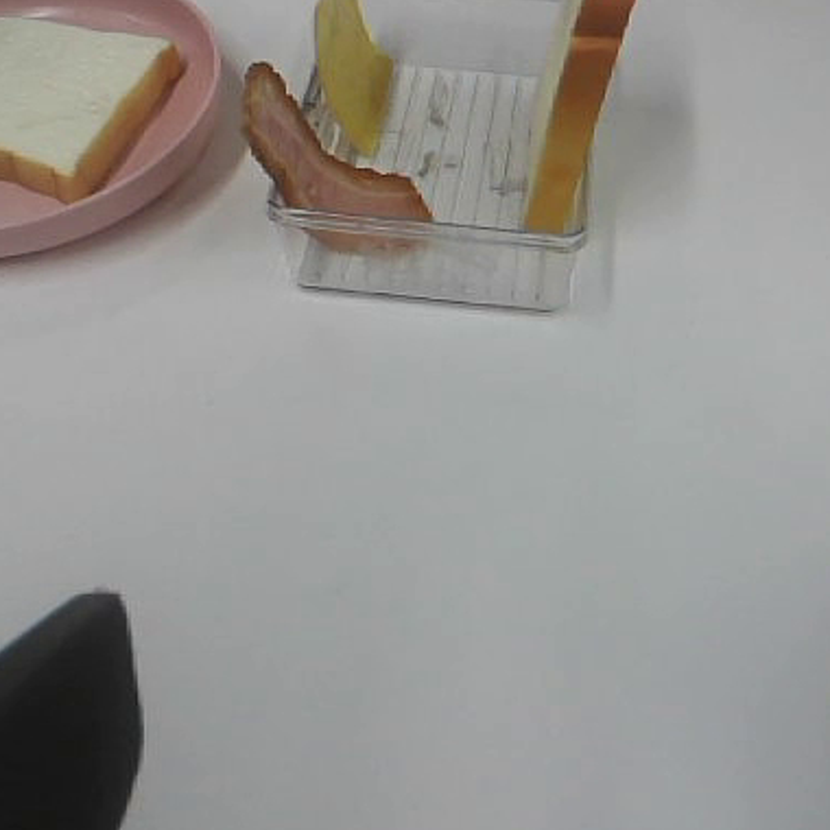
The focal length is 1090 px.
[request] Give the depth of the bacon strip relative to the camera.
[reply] It's about 468 mm away.
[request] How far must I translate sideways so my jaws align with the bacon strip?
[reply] Maybe 62 mm left.
